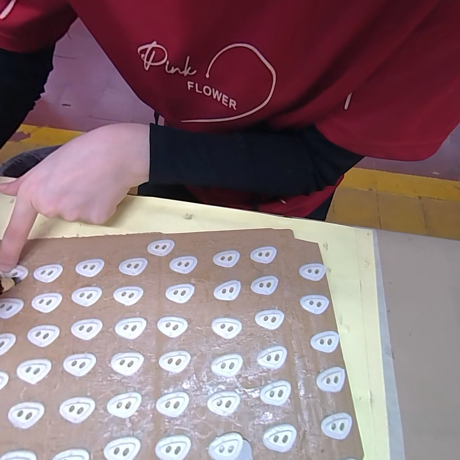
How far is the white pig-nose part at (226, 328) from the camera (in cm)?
23.5
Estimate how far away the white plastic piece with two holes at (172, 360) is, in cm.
22.5
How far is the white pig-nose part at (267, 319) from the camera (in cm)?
24.0
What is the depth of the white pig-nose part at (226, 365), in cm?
22.4
